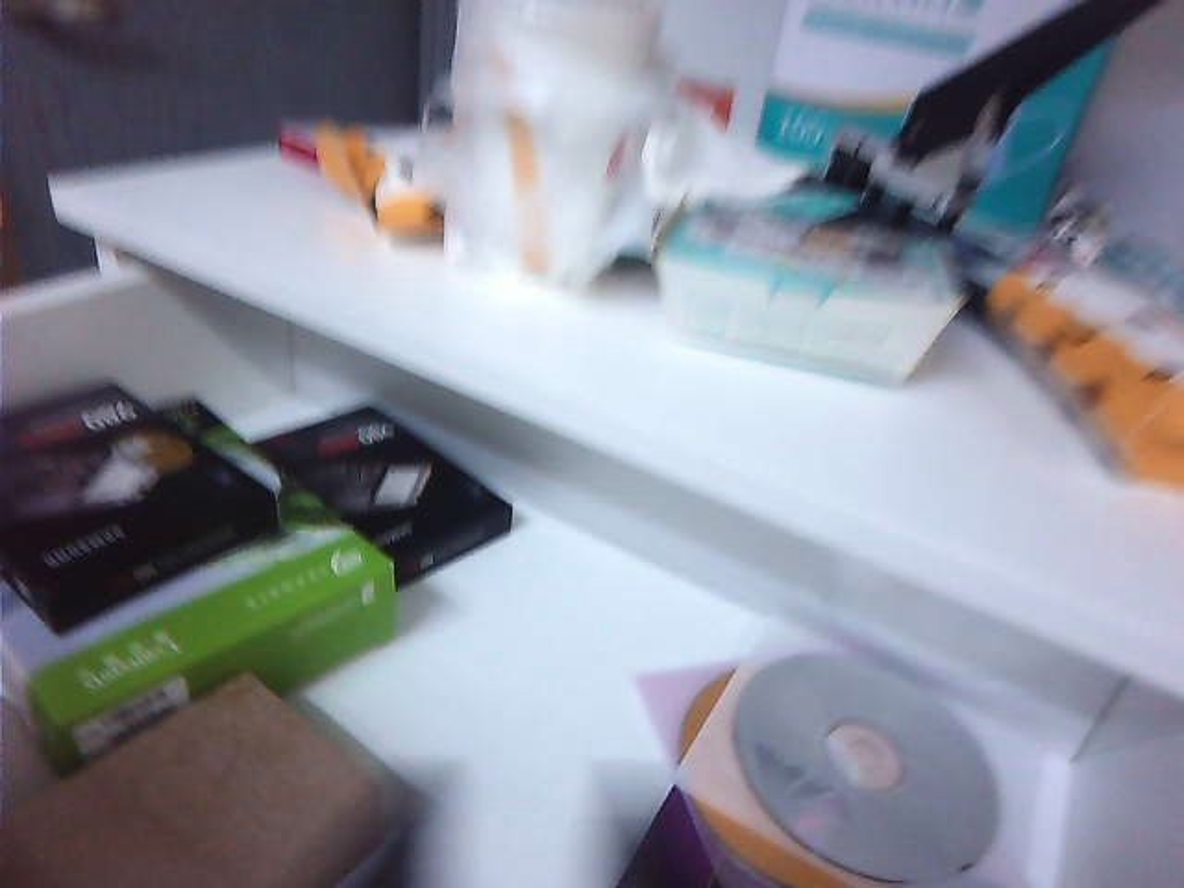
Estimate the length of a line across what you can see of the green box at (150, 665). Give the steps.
True span ≈ 15.1 cm
Edges: (58, 768), (307, 493)
Span in the image = √((307 − 58)² + (768 − 493)²) = 371 px
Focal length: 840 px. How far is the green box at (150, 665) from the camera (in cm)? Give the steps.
Depth = focal length × true span ÷ span in the image = 840 × 15.1 ÷ 371 = 34.2 cm
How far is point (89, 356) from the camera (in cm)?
45.0
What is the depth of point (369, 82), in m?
1.11
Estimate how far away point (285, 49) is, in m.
1.05
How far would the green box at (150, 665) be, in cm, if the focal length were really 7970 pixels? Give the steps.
Depth = focal length × true span ÷ span in the image = 7970 × 15.1 ÷ 371 = 324.4 cm
